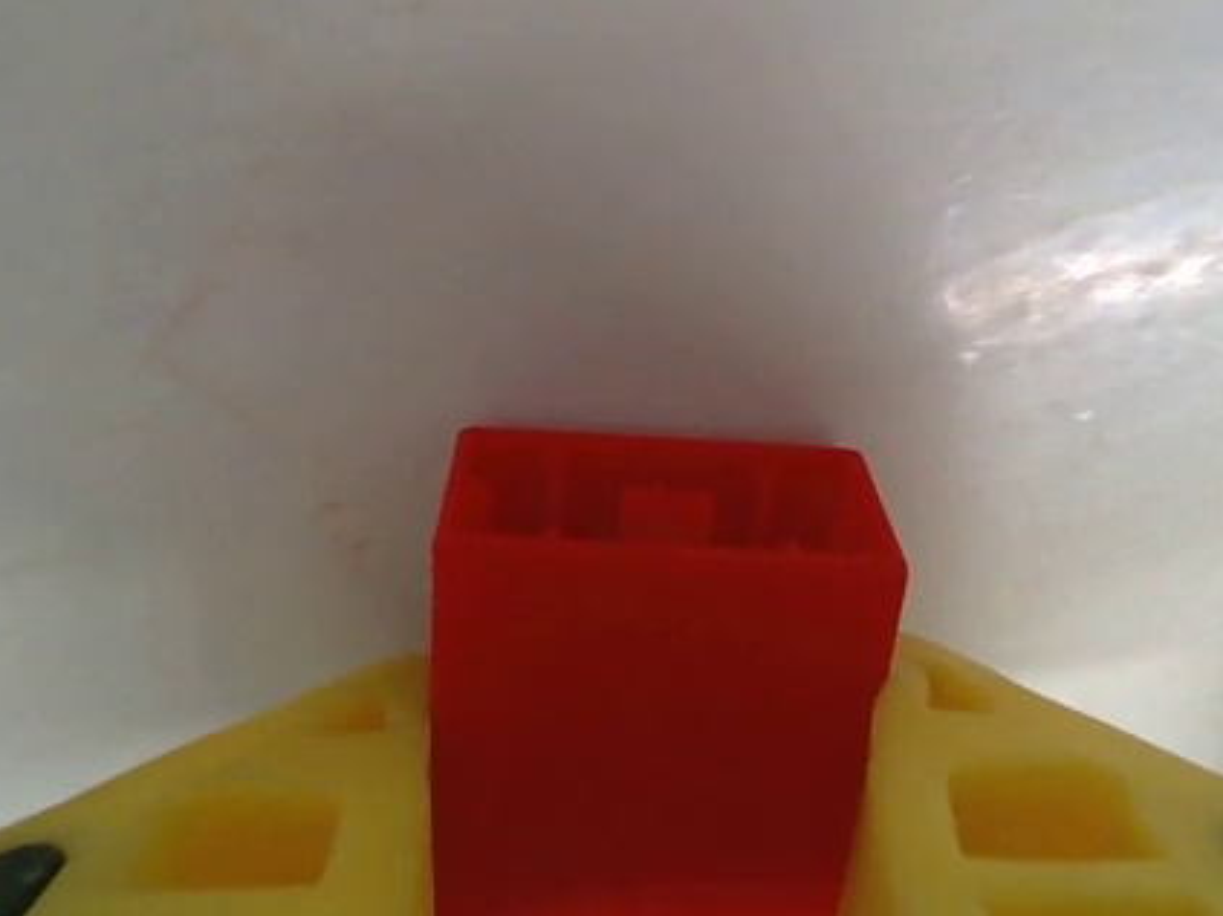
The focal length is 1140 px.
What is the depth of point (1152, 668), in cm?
10.1
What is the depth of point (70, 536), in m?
0.093
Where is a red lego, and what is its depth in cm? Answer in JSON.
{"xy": [666, 614], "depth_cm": 7.6}
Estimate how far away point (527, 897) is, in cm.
8.3
